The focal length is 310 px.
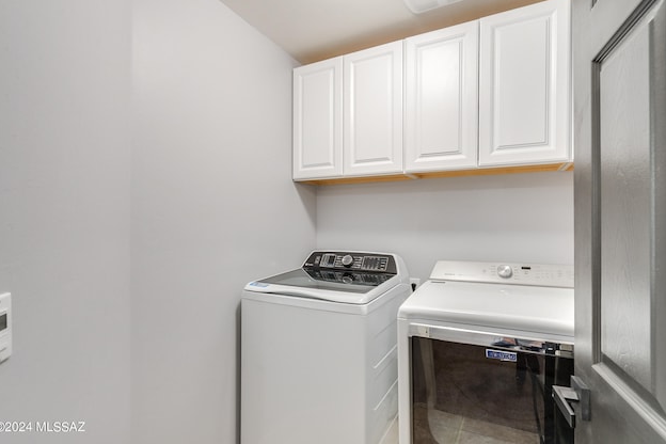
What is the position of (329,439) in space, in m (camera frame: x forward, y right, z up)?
(1.38, -0.02, -0.96)

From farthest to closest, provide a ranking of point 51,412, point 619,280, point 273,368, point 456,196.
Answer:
point 456,196 > point 273,368 > point 51,412 > point 619,280

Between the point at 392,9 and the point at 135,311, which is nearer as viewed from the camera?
the point at 135,311

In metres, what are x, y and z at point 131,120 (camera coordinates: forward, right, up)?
(1.12, -0.73, 0.37)

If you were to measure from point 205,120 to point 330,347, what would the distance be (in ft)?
3.86

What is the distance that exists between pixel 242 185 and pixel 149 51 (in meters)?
0.68

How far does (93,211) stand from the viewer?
1008 millimetres

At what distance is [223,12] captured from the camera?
59.4 inches

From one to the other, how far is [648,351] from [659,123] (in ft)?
1.14

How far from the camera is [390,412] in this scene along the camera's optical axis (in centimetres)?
155

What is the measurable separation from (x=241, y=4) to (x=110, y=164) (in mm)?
1026

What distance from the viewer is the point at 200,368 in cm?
142

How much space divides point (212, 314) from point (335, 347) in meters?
0.60

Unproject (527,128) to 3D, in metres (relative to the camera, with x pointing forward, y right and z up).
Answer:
(1.43, 0.90, 0.43)

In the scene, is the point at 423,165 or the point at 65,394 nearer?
the point at 65,394

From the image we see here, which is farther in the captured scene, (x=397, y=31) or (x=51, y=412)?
(x=397, y=31)

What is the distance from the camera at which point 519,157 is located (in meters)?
1.45

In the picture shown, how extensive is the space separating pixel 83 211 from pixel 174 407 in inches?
33.8

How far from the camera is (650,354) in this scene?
476 millimetres

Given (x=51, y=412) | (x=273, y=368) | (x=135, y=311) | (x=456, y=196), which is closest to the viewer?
(x=51, y=412)

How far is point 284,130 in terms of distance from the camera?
1.95 metres

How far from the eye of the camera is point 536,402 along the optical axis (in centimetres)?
109

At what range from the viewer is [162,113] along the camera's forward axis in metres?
1.23
